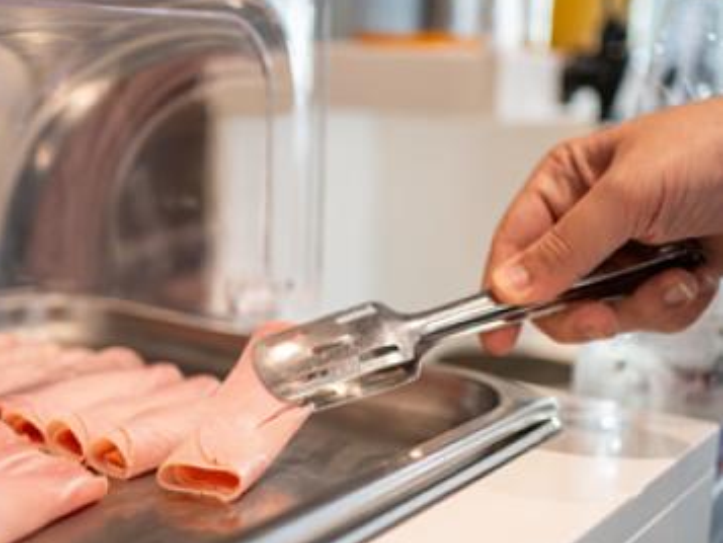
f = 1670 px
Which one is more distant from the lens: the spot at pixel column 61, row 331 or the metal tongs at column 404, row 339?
The spot at pixel column 61, row 331
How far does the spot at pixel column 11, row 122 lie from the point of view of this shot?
About 93.3 centimeters
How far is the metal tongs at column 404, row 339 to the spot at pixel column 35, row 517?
About 18.6 centimeters
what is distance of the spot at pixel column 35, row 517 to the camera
About 64.2 centimeters
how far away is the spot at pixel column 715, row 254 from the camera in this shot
About 79.2 centimeters
